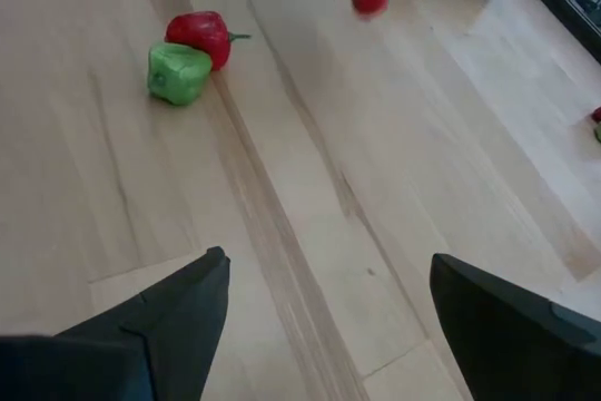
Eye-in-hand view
> How far does the green pepper sit from the gripper fingertips?
Around 13.7cm
